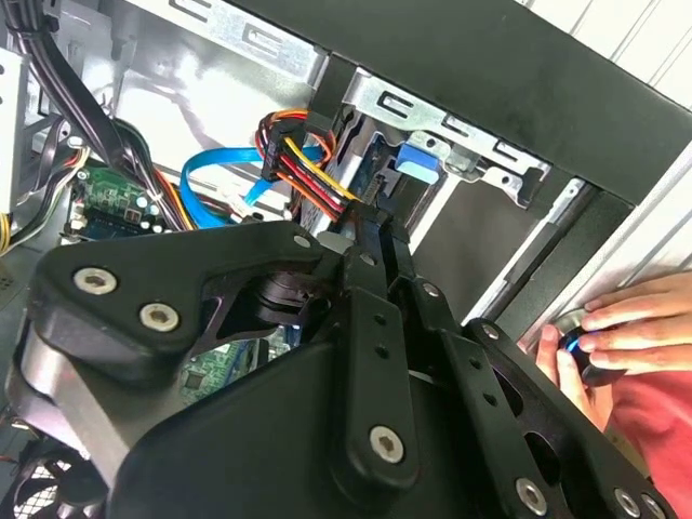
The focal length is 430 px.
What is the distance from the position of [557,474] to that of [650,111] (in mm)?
128

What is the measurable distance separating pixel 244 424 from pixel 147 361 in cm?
1.8

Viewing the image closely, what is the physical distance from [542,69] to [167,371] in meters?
0.139

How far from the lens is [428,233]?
318 millimetres

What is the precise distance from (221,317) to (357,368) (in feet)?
0.125

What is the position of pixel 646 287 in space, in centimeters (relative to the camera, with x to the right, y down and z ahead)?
(28.4, 2.8, 39.9)

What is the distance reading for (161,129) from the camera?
12.14 inches

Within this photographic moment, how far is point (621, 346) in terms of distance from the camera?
15.16 inches

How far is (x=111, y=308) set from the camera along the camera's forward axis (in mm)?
66

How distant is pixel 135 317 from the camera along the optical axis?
0.219 ft

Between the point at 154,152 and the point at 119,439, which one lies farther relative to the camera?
the point at 154,152

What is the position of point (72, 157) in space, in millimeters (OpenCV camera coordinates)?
(-177, -66, 277)

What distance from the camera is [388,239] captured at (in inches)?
5.78

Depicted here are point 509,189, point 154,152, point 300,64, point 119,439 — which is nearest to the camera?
point 119,439

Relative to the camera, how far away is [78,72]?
23.0 centimetres

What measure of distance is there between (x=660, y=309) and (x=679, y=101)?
174mm

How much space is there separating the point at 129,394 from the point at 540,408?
86 mm

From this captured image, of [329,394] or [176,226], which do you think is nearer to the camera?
[329,394]

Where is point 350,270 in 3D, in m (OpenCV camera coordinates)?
(0.002, 0.003, 0.113)

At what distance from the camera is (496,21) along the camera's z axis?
128 millimetres

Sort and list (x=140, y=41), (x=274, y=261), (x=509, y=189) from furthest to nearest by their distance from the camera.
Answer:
(x=140, y=41), (x=509, y=189), (x=274, y=261)

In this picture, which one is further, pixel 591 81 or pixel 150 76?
pixel 150 76

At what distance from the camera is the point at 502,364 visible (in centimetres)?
10.9
